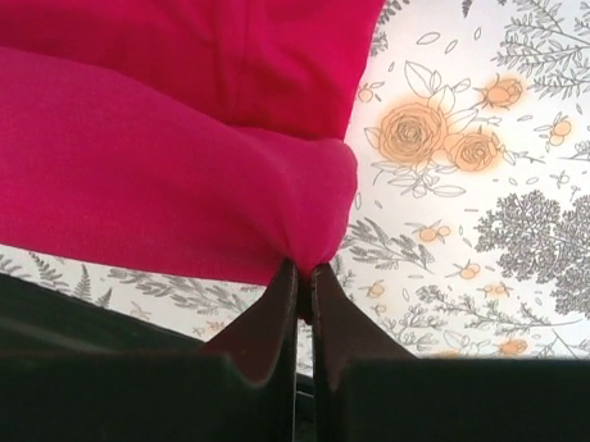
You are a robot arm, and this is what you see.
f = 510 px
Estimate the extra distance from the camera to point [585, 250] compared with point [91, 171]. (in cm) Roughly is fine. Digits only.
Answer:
19
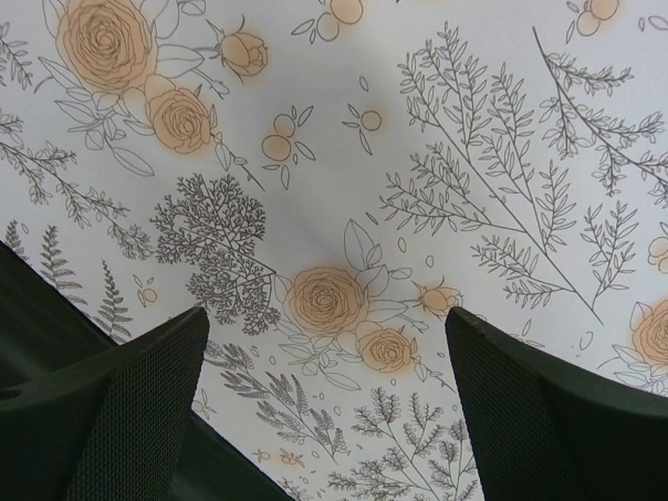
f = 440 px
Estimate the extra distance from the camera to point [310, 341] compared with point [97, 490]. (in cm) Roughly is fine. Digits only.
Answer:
15
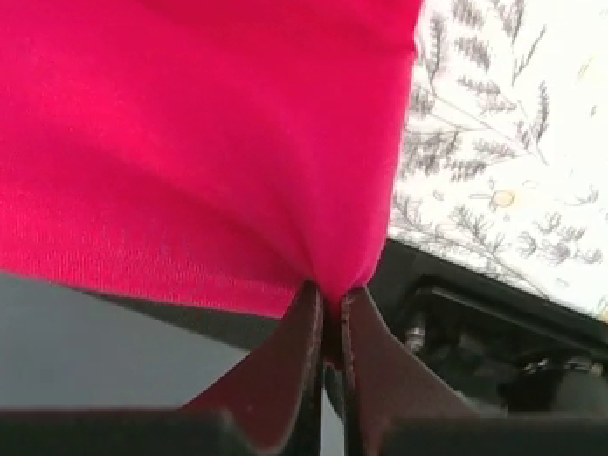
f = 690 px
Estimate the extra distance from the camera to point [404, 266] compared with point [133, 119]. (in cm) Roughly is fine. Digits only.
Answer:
14
